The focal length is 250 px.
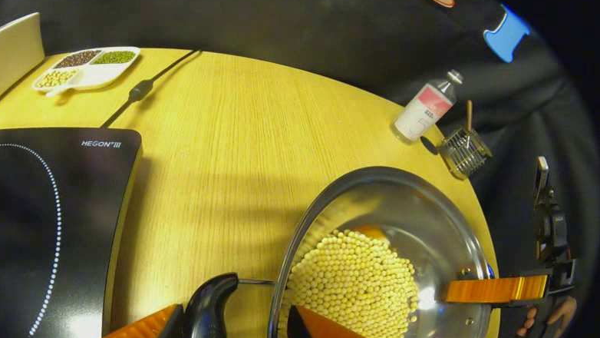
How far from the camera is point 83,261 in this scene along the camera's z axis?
0.088 m

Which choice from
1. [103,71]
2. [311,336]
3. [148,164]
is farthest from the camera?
[103,71]

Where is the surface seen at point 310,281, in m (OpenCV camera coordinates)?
(0.012, 0.102, 0.180)

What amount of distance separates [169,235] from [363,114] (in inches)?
15.59

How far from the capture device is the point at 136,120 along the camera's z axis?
9.03 inches

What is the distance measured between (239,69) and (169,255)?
0.354 metres

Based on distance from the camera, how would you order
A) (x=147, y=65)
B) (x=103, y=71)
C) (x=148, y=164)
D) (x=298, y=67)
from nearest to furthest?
(x=148, y=164) → (x=103, y=71) → (x=147, y=65) → (x=298, y=67)

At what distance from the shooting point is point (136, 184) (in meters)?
0.183

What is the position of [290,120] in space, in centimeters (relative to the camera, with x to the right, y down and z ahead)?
(-1.1, -7.6, 33.4)

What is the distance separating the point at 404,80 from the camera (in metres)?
0.507

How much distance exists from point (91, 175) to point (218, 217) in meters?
0.113

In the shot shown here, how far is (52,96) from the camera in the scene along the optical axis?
7.74 inches

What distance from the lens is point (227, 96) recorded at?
12.49 inches

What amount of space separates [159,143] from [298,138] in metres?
0.167

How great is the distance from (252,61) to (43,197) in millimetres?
419

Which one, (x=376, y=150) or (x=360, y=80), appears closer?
(x=376, y=150)

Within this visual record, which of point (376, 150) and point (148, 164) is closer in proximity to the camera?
point (148, 164)

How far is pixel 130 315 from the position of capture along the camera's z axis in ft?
0.370

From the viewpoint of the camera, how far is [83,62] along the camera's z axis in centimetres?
24.6

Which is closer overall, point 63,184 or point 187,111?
point 63,184

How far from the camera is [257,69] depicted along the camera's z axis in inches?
15.95

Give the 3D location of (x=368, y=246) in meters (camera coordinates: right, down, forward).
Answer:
(0.071, 0.082, 0.225)

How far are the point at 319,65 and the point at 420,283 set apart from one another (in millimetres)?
456
